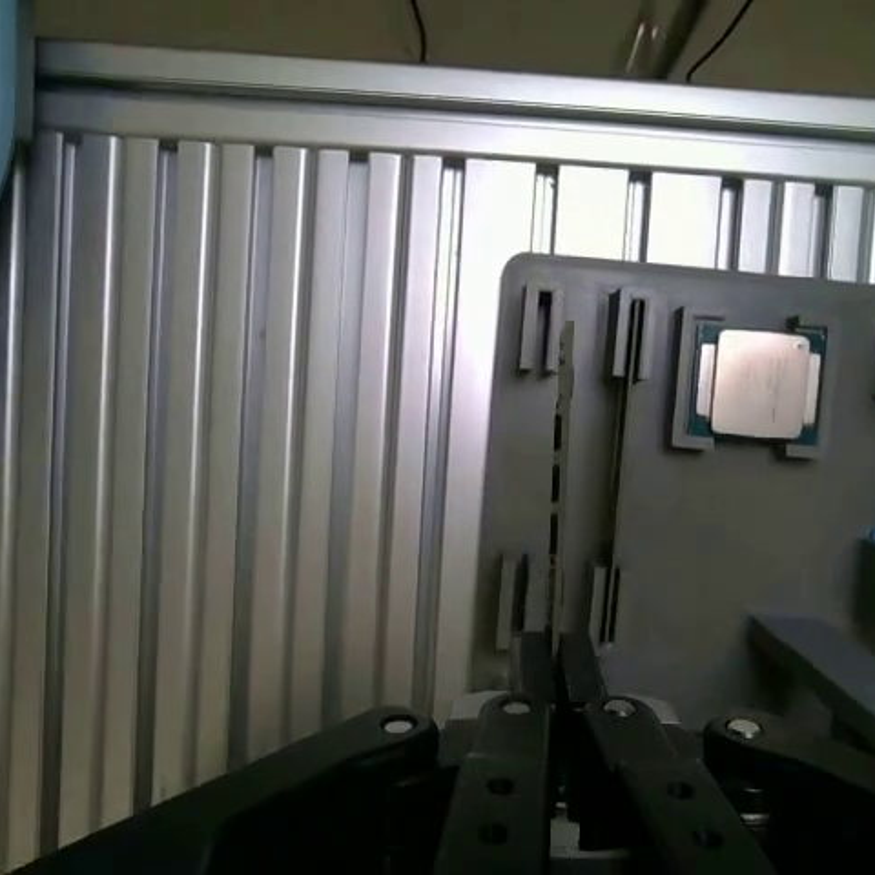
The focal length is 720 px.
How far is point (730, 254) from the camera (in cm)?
30.4
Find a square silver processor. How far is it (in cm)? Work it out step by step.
Position in the image: (761, 392)
Endpoints: (759, 438), (767, 333)
Apparent size = √((767 - 759)² + (438 - 333)²) = 105 px
Physical size ≈ 4.2 cm
Distance = focal length × physical size / apparent size = 720 × 4.2 / 105 = 28.8 cm
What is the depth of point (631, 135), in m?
0.301
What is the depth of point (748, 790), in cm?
9.7
